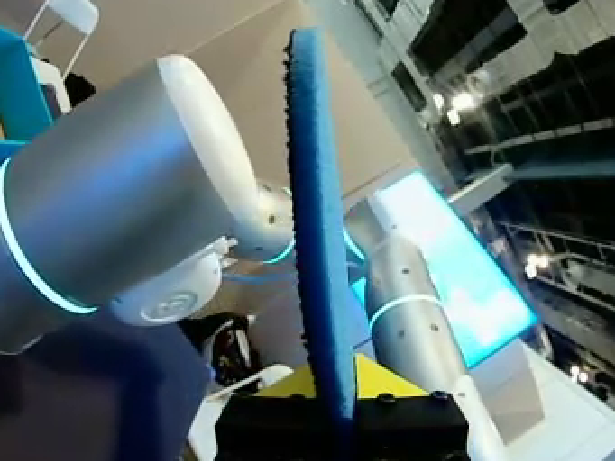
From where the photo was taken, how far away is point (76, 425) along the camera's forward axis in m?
0.48

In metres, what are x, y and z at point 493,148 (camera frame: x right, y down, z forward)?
(4.643, -2.046, 8.617)

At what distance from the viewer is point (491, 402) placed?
2.13 meters

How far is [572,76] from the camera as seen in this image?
5157 mm

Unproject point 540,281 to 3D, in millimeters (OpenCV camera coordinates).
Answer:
(6271, 1486, 8934)

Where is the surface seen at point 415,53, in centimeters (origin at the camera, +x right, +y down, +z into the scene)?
(276.0, -464.3, 890.7)

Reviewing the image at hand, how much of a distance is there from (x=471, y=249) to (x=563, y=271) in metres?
8.52

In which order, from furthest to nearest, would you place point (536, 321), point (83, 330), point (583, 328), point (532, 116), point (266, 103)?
point (583, 328), point (532, 116), point (266, 103), point (536, 321), point (83, 330)

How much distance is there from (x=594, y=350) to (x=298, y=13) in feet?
31.99

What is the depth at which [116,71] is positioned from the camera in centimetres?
232.2

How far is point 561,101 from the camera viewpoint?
5.79 metres

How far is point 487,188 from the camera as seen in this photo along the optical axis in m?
8.13

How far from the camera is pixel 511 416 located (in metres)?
2.19

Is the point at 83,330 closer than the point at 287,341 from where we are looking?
Yes

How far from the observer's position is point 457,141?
9.37 meters

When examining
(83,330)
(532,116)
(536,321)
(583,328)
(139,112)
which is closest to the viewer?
(139,112)

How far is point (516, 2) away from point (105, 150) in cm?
691.8

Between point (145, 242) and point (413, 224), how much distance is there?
6.022ft

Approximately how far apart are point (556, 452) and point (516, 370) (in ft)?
2.73

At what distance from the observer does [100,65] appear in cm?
223.2

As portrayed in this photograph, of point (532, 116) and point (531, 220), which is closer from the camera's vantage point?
point (532, 116)

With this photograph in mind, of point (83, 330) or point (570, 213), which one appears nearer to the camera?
point (83, 330)

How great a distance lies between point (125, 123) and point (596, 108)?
7.36 m
